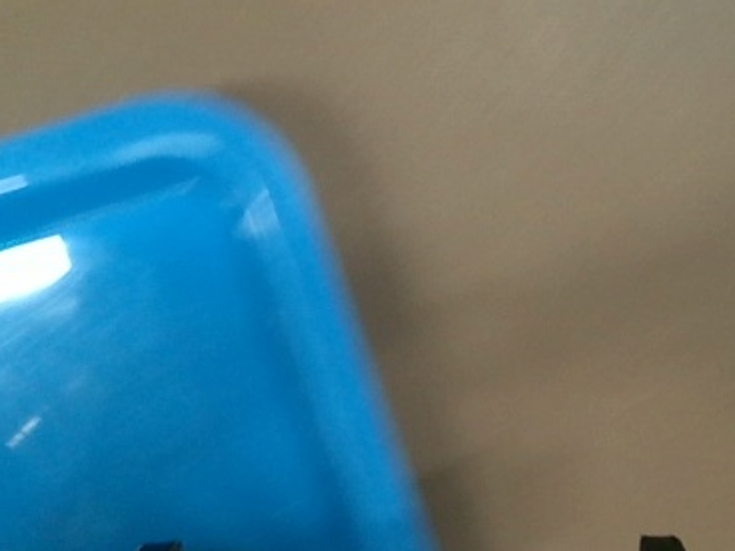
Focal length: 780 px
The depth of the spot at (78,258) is 0.24 m.
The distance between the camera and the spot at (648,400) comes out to 0.25 m.
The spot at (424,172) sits 0.24 m from the camera.
